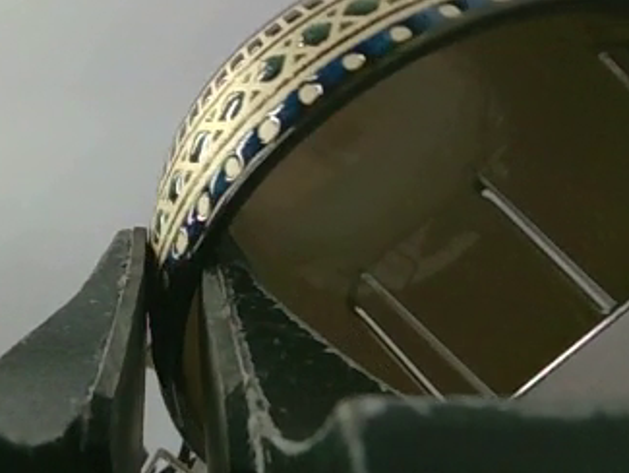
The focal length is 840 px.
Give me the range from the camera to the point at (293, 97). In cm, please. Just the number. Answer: 12.5
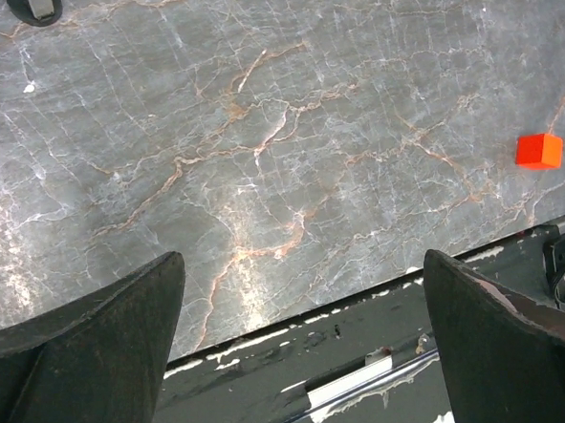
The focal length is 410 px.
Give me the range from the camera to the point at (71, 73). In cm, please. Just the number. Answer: 22.0
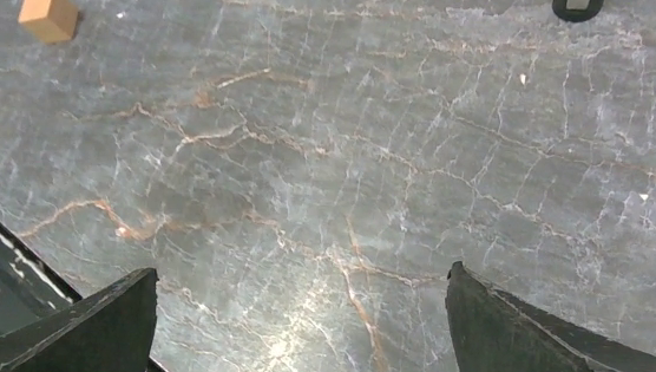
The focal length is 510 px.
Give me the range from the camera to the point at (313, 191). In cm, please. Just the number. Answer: 27.1
